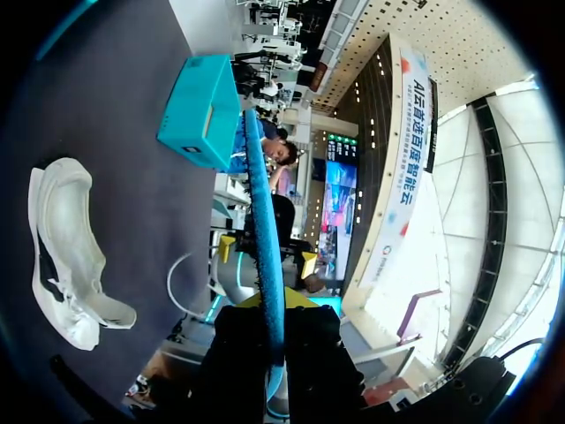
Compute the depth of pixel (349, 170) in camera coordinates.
696.0 centimetres
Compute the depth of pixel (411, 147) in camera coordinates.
508.1 centimetres
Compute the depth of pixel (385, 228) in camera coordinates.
551.8 centimetres
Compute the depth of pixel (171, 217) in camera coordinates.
55.4 centimetres
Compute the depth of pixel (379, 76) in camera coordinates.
505.5 centimetres
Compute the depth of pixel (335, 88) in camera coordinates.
669.7 centimetres
